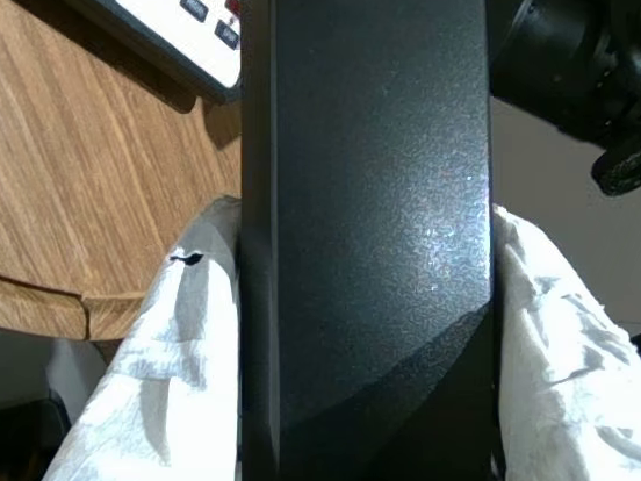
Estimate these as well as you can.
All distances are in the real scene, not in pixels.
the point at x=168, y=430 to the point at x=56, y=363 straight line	30.6 inches
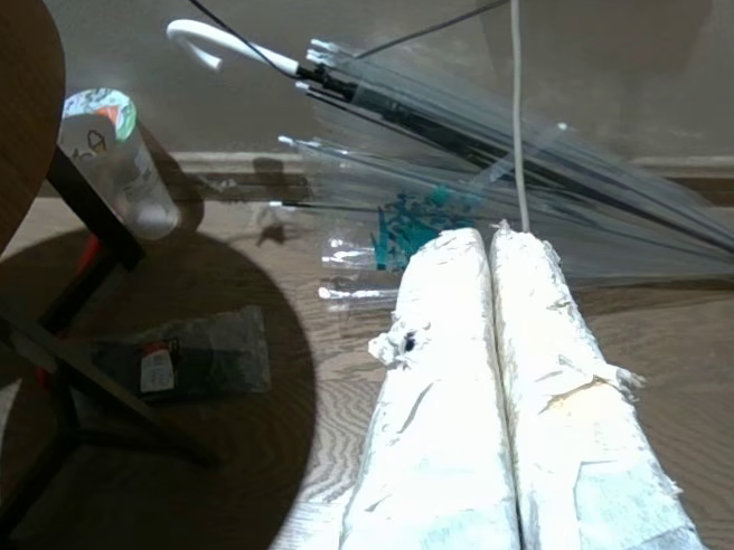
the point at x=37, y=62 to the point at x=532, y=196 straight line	17.5 inches
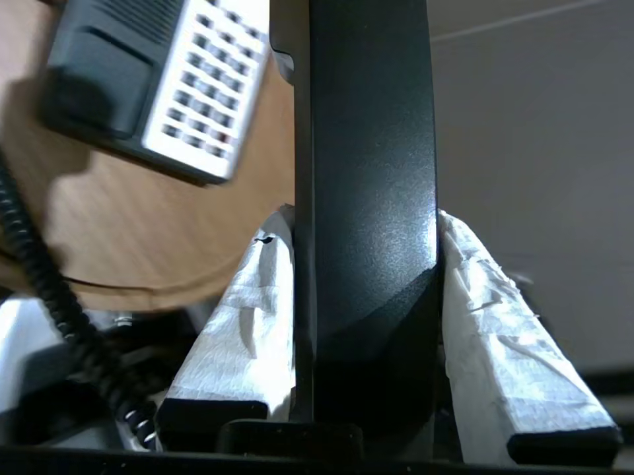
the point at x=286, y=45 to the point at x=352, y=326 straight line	2.8 inches
